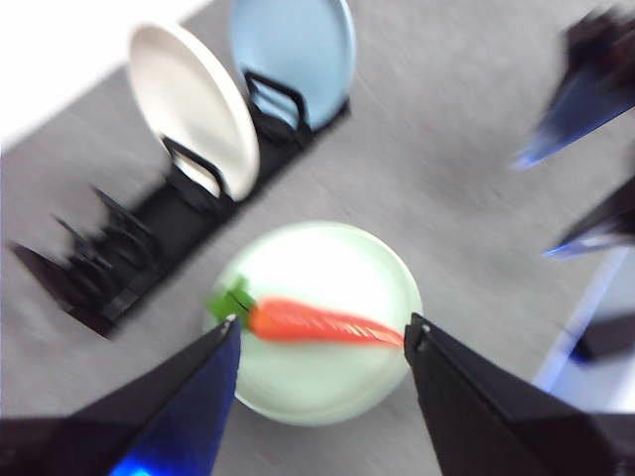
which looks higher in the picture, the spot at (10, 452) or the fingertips the fingertips
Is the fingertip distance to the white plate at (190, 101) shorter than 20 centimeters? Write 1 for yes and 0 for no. 0
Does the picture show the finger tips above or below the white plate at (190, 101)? below
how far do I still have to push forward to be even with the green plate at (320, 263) 32.8 centimeters
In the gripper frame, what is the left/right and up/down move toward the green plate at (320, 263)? left by 0.4 centimeters, down by 12.2 centimeters
